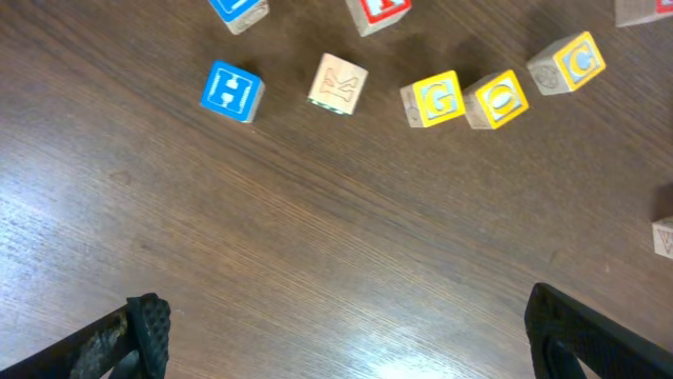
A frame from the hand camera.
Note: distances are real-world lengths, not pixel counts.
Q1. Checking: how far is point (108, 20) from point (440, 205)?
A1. Around 0.270m, point to point.

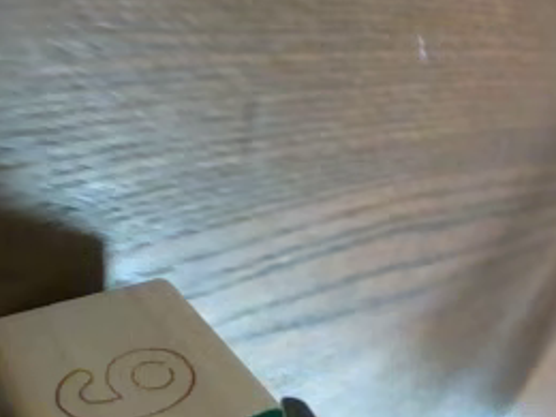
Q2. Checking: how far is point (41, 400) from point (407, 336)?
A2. Around 0.164m, point to point.

